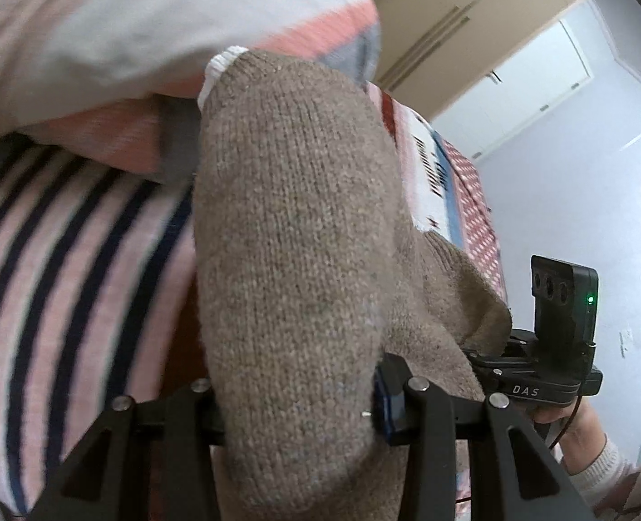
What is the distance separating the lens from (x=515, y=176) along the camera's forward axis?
2.008m

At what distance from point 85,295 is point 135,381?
12.6 cm

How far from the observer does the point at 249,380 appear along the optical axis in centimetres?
7.6

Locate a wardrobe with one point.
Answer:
(470, 21)

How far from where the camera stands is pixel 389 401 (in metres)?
0.079

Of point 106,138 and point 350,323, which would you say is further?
point 106,138

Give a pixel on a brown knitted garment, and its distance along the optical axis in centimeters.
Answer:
[293,244], 8.7 centimeters

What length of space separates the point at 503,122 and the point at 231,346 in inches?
116.55

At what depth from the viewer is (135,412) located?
0.214 ft

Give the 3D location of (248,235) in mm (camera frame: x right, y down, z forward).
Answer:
(-23, -8, 88)

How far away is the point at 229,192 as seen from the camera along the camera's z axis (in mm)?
91

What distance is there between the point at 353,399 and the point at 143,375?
30.6 cm

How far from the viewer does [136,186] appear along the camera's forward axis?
34.6 centimetres

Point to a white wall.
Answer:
(584, 189)

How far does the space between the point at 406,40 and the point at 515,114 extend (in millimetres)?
1494

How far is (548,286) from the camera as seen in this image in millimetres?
154

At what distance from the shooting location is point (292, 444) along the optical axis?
7.0 cm

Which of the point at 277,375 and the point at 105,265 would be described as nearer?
the point at 277,375

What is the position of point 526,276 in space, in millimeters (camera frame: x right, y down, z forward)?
(1560, 124, 1682)

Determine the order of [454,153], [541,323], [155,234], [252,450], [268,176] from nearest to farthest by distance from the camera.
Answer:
1. [252,450]
2. [268,176]
3. [541,323]
4. [155,234]
5. [454,153]
